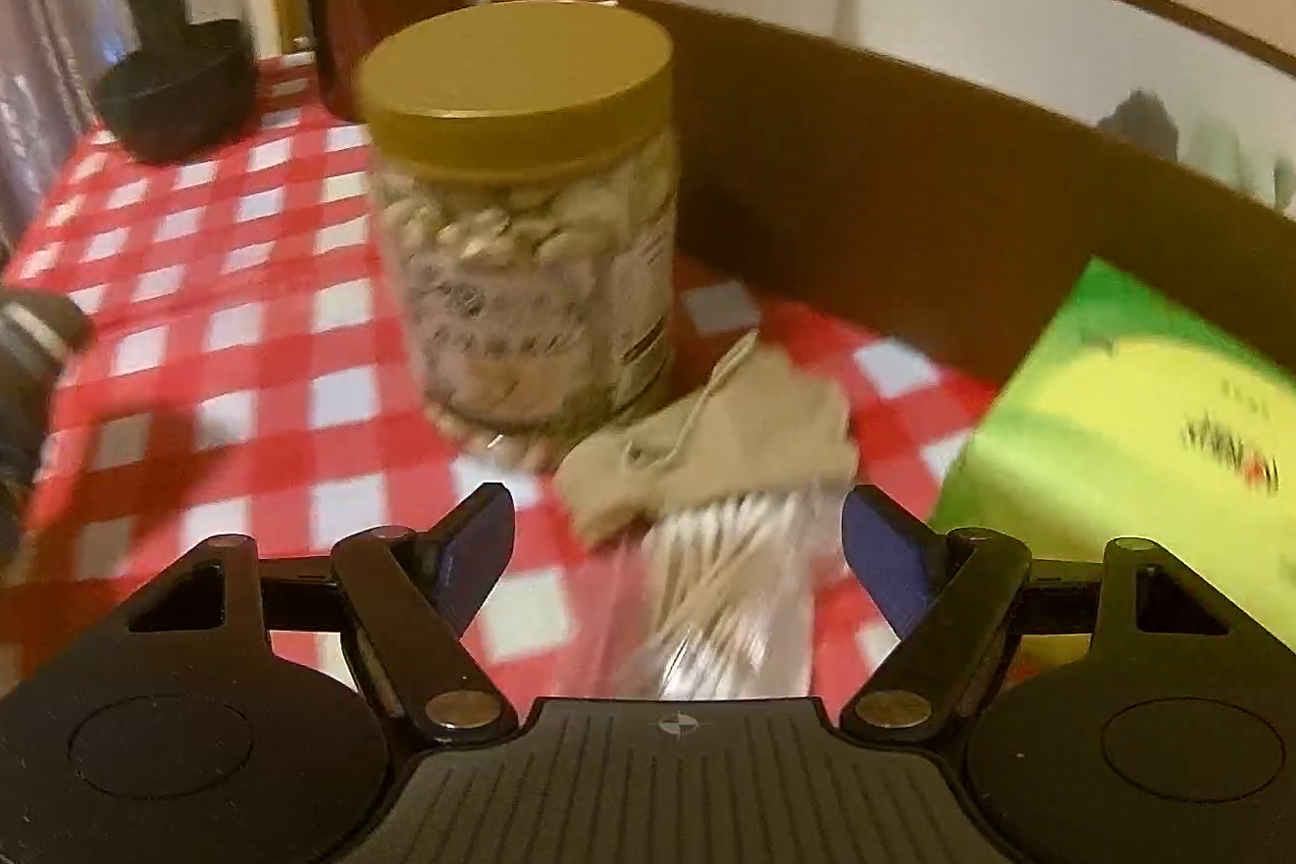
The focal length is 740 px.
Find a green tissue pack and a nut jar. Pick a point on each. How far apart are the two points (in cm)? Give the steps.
Green tissue pack: at (1139, 421), depth ≈ 15.7 cm
Nut jar: at (523, 181), depth ≈ 18.0 cm
Difference across the image ≈ 16.6 cm
Depth difference = 18.0 − 15.7 = 2.3 cm
Total distance = √(difference across the image² + depth difference²) = √(16.6² + 2.3²) = 16.8 cm
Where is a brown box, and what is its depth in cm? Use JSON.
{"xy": [888, 93], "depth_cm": 22.8}
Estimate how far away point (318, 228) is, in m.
0.352
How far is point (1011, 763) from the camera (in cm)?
4.8
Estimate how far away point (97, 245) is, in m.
0.341
